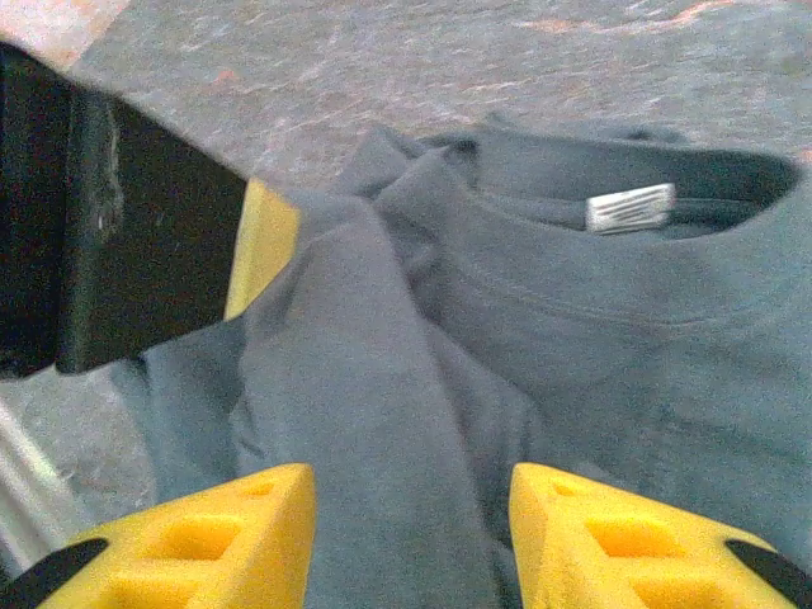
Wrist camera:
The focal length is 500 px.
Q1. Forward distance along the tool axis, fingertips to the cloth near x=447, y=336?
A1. 10 cm

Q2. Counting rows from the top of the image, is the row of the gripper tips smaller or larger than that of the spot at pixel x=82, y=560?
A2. Smaller

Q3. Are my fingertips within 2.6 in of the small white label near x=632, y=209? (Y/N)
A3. N

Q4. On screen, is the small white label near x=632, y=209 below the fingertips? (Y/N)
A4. N

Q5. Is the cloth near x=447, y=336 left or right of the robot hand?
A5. Right

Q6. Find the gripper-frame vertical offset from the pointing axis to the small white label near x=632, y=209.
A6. 3 cm up

